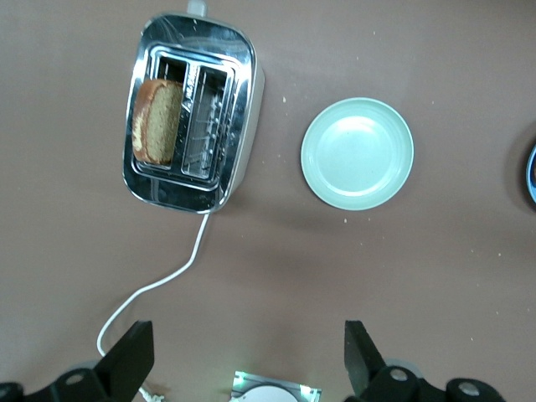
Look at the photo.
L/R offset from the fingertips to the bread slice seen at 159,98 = Left: 124 mm.
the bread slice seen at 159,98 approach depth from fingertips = 240 mm.
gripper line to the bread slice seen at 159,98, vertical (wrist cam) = Up: 170 mm.
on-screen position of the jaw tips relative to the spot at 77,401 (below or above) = Above.
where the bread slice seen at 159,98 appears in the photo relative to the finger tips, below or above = Above.
